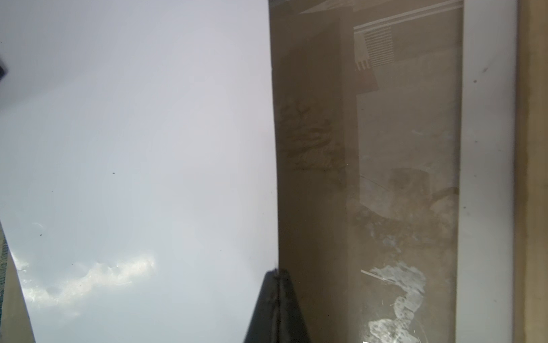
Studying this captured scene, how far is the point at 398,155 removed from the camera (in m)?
0.165

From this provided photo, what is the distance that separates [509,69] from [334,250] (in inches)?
6.31

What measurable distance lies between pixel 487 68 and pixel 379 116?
0.221 feet

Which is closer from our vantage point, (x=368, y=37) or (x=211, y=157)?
(x=211, y=157)

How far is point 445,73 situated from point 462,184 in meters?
0.071

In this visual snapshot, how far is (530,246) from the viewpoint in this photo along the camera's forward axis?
12.0cm

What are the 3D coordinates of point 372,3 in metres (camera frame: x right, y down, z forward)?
(0.080, -0.127, 0.175)

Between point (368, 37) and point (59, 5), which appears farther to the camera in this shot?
point (368, 37)

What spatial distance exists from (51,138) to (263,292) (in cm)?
15.9

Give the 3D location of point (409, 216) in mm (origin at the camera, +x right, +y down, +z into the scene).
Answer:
(95, 29, 161)

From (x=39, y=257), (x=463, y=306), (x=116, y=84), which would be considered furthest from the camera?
(x=39, y=257)

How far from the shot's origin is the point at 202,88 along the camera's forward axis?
0.105m

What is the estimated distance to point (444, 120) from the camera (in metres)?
0.152

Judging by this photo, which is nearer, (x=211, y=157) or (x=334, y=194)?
(x=211, y=157)

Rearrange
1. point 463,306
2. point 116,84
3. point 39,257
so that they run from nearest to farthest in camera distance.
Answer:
point 116,84 → point 463,306 → point 39,257

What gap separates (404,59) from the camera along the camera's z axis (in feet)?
0.538

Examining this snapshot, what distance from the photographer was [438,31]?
0.506ft

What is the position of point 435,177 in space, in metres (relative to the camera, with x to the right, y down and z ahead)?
(0.110, 0.003, 0.154)

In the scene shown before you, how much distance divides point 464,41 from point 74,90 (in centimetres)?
24.7

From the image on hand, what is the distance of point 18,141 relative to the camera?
5.79 inches

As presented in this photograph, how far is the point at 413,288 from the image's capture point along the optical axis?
159mm

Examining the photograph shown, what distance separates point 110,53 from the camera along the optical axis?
0.390ft

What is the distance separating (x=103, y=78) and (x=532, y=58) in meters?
0.237
